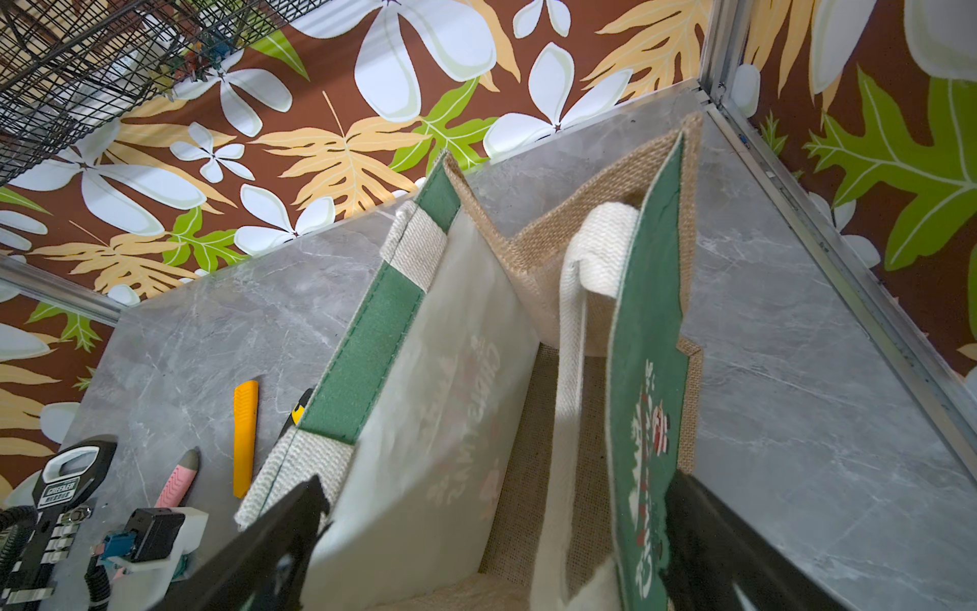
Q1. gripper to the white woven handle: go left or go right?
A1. Right.

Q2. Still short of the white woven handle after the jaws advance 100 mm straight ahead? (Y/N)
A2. N.

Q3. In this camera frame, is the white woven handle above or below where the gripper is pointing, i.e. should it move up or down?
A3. Up.

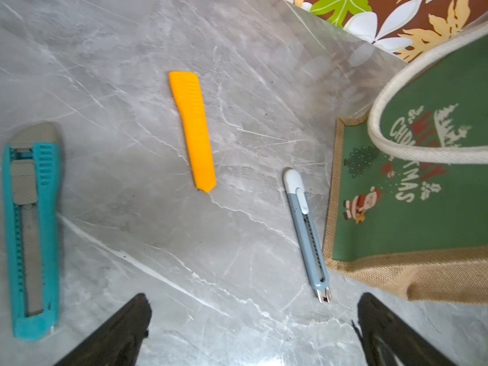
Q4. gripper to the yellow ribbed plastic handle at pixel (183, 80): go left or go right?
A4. Left.

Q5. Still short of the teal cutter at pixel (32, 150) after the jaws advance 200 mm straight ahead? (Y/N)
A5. N.

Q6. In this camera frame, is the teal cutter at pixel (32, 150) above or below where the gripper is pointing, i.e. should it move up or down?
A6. Up.

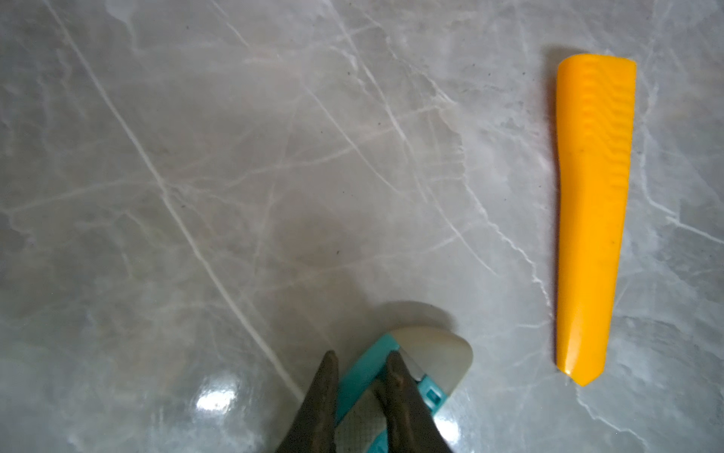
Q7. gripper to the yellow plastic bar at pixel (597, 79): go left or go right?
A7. Right.

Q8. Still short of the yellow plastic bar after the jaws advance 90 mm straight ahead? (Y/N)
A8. N.

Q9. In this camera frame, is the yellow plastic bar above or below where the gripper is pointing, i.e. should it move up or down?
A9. Up.

